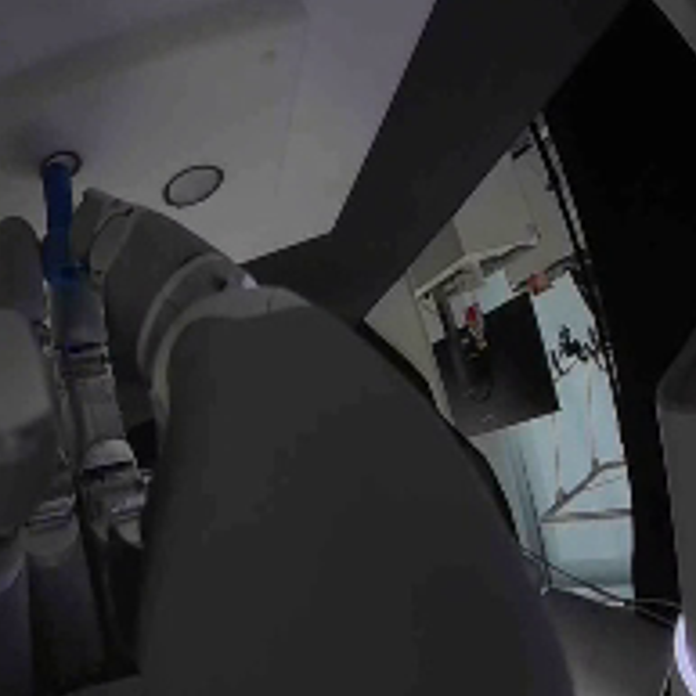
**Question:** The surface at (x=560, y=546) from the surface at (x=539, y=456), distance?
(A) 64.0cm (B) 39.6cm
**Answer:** (A)

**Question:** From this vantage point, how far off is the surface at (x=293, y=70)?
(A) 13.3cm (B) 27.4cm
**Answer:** (A)

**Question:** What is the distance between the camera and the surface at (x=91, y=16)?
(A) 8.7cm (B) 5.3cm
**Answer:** (A)

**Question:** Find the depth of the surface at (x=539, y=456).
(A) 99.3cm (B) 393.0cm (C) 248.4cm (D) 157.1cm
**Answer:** (B)

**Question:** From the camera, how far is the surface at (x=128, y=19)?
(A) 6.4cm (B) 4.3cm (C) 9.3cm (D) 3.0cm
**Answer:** (C)

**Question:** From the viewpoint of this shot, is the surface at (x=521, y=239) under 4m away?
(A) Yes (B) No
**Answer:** (A)

